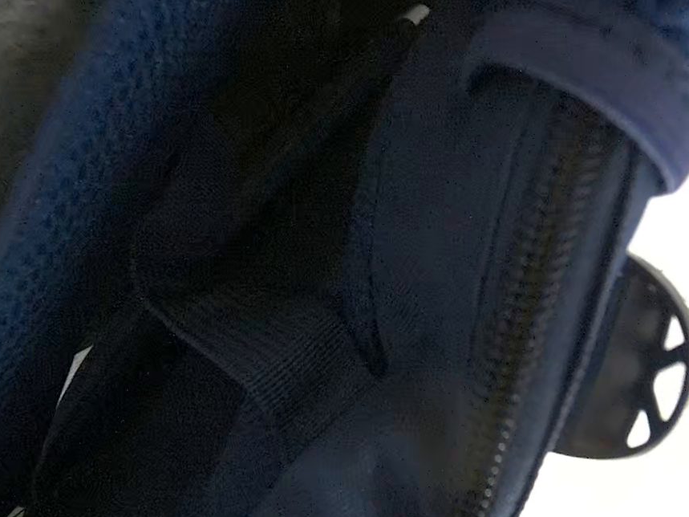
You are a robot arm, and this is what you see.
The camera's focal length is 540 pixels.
Prompt: With point (x=97, y=81) as zero, what's the depth of point (x=617, y=478) (cm)? Number only.
Response: 42.0

Prompt: Checking: how far is point (x=10, y=281) from my camera right now (cm)? Number only.
Response: 10.3

Prompt: Tell me the distance from the viewpoint to point (x=119, y=99). (in cm) Number only.
Response: 9.4

Prompt: how far is point (x=617, y=478) from point (x=10, y=281) in real life
(in cm) Number only.
Response: 57.0

